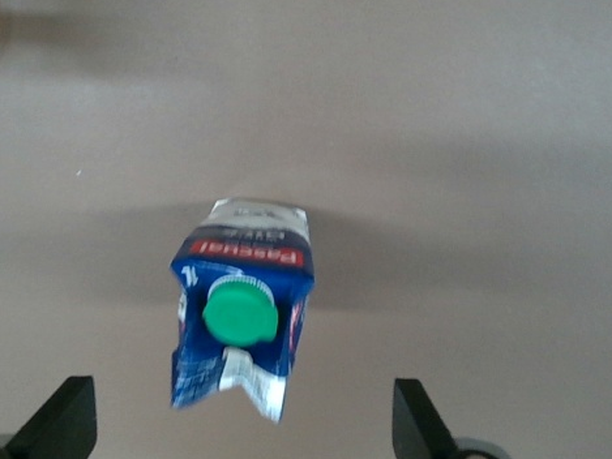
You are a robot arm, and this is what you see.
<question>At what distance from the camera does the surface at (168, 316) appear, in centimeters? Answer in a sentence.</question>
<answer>It's 43.4 cm away.</answer>
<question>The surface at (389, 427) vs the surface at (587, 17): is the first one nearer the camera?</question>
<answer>No</answer>
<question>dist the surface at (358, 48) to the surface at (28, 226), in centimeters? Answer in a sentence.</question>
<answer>They're about 30.7 cm apart.</answer>
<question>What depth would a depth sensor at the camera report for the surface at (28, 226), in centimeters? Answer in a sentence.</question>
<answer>I'd say 41.0 cm.</answer>
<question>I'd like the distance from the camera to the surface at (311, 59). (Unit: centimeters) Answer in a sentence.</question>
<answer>I'd estimate 39.3 cm.</answer>
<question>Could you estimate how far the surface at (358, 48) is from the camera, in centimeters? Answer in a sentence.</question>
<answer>The surface at (358, 48) sits about 39.3 cm away.</answer>
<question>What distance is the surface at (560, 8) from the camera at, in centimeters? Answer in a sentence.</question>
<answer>The surface at (560, 8) sits about 39.5 cm away.</answer>
